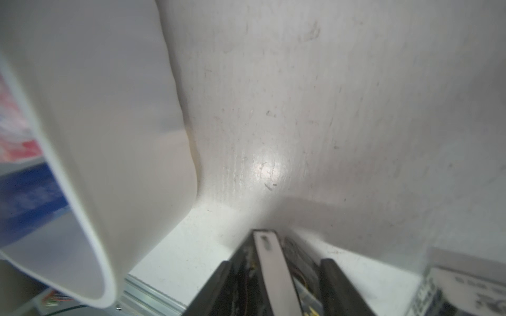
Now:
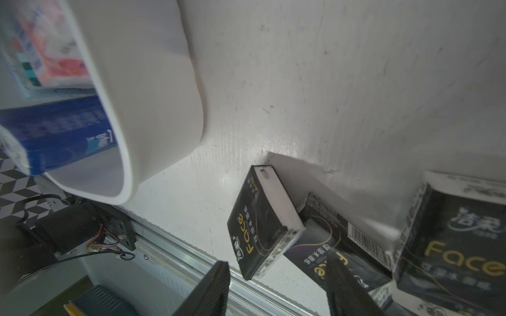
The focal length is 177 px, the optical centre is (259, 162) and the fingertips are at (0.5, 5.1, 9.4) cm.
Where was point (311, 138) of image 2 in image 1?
[316, 220]
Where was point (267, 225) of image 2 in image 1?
out of view
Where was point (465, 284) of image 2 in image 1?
out of view
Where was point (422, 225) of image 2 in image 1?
out of view
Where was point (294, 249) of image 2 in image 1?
out of view
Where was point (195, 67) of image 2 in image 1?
[190, 135]
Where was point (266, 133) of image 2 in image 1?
[267, 207]
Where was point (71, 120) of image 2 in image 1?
[34, 195]
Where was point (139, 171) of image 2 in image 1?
[121, 267]
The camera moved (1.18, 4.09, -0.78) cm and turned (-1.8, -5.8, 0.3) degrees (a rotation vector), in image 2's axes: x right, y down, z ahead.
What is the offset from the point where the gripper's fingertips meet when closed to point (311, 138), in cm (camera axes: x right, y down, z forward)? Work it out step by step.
In image 1: (316, 220)
Lens distortion: small
Corrected for the turn = (316, 220) rotated by (1.8, 5.8, -0.3) degrees = (336, 216)
Disparity in y = 216 - 138 = 78 px
Pixels from centre = 216 - 162 = 54 px
Depth = (focal length * move down - pixels from centre * move ahead) / disparity = (177 * 4.09 - 54 * (-0.78)) / 78 = (723.93 - (-42.12)) / 78 = 766.05 / 78 = 9.8 cm
Right of the camera = (x - centre x) * depth / focal length = (311 - 259) * 9.8 / 177 = 2.9 cm
Down from the camera = (y - centre y) * depth / focal length = (138 - 162) * 9.8 / 177 = -1.3 cm
From the fingertips = (right, down, depth) - fingertips = (2.9, -1.3, 9.8) - (0.5, 5.1, 9.4) = (2.4, -6.4, 0.4) cm
Between the fingers? no
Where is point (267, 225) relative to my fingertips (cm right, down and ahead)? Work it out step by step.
In image 1: out of view, so can't triangulate
Depth by eye ~ 9.9 cm
Right of the camera ~ 0.4 cm
Down from the camera ~ 3.3 cm
From the fingertips = (right, down, depth) - fingertips = (0.4, 3.3, 9.9) - (0.5, 5.1, 9.4) = (-0.1, -1.8, 0.5) cm
Between the fingers? maybe
